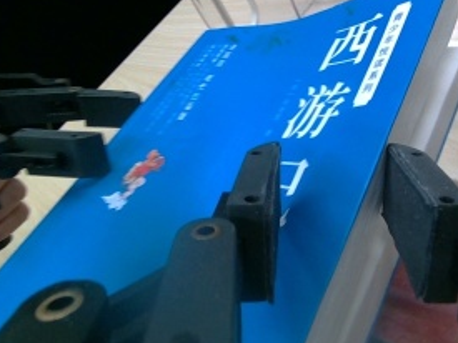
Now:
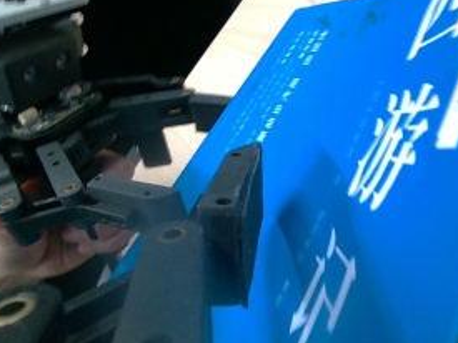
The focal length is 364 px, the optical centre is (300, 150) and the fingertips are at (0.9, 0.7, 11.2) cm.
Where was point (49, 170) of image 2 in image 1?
out of view
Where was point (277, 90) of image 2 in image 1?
[193, 84]
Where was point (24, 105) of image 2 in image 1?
out of view
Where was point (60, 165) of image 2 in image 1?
out of view
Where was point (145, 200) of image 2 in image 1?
[73, 141]
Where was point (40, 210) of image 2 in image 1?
out of view
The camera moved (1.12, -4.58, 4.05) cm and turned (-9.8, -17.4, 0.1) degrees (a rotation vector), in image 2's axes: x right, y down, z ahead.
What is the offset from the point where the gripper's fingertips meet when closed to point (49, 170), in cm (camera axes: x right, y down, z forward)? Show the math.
In image 1: out of view, so can't triangulate
Depth by eye ≈ 16.3 cm
Right of the camera ≈ -11.4 cm
Down from the camera ≈ 0.9 cm
From the fingertips = (right, down, depth) - fingertips = (-11.4, 0.9, 16.3) - (0.9, 0.7, 11.2) = (-12.3, 0.2, 5.1) cm
If I closed now, would that point be between the fingertips? no
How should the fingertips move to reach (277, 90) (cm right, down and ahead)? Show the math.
In image 1: (193, 84)
Lens distortion: small
With the camera's turn undone = (193, 84) rotated by (9.8, 17.4, -0.1) degrees = (304, 21)
Parallax in y = 21 - 90 = -69 px
Pixels from centre = 21 - 150 = -129 px
Depth = (focal length * move down - pixels from centre * move ahead) / parallax = (364 * (-4.58) - (-129) * 4.05) / (-69) = (-1667.12 - (-522.45)) / (-69) = -1144.67 / (-69) = 16.6 cm
Right of the camera = (x - centre x) * depth / focal length = (277 - 300) * 16.6 / 364 = -1.0 cm
Down from the camera = (y - centre y) * depth / focal length = (90 - 150) * 16.6 / 364 = -2.7 cm
From the fingertips = (right, down, depth) - fingertips = (-1.0, -2.7, 16.6) - (0.9, 0.7, 11.2) = (-1.9, -3.4, 5.4) cm
If I closed now, would that point be between the fingertips? no
